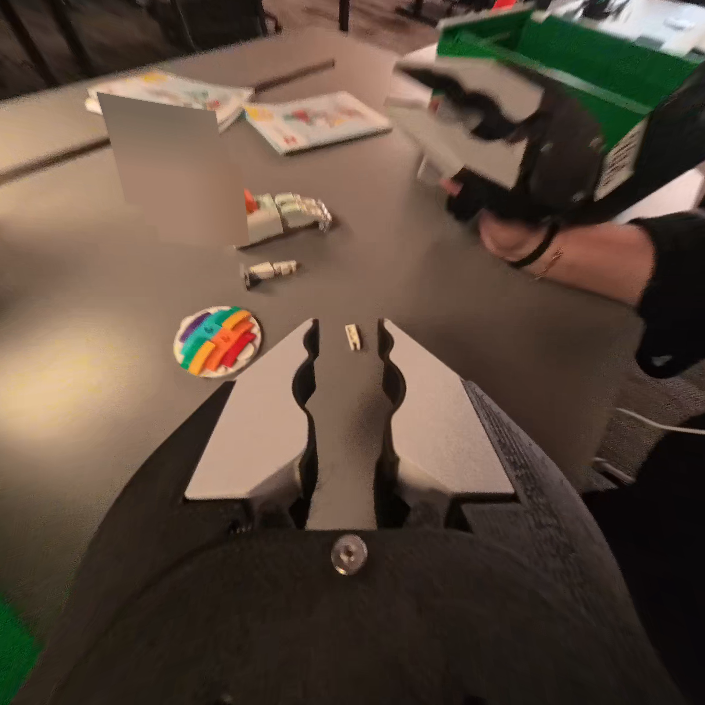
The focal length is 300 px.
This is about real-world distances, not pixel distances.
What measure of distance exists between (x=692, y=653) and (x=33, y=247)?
1.761 ft

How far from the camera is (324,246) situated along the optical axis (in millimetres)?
298

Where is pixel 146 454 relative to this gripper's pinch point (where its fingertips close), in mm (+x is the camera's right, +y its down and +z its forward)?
(-133, 80, 38)

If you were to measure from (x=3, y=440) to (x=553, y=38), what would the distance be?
2.468ft

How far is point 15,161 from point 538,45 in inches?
27.54

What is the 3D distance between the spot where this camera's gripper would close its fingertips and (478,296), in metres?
0.178

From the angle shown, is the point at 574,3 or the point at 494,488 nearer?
the point at 494,488

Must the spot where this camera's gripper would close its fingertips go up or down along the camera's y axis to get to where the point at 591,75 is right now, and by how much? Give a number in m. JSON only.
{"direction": "up", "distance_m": 0.372}

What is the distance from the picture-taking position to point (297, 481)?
69 millimetres

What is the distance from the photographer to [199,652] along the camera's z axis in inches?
1.58

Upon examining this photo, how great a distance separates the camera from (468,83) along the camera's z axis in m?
0.191

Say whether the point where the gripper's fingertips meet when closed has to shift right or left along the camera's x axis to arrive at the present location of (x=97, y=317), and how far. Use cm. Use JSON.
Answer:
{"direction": "left", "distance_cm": 20.5}

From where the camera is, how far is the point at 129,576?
0.166 feet

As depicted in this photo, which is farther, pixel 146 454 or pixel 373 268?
pixel 373 268

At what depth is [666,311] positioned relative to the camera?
0.866 ft

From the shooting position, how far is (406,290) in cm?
27.6

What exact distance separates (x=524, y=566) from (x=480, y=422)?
3.6 cm

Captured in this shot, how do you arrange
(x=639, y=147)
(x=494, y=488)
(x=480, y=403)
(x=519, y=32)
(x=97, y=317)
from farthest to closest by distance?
(x=519, y=32) > (x=97, y=317) > (x=639, y=147) > (x=480, y=403) > (x=494, y=488)

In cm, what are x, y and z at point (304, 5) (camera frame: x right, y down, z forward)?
(-51.5, -375.5, 320.3)

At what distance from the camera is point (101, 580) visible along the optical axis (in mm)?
50

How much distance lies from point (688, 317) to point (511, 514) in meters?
0.332

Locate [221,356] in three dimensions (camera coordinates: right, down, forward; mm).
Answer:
(-97, 3, 218)

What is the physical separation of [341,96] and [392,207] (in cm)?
27.3

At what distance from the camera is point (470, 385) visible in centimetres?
9.4

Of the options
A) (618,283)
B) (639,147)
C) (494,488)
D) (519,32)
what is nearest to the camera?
(494,488)

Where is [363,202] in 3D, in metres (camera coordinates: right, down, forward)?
(0.013, -0.172, 0.338)

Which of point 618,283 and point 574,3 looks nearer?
point 618,283
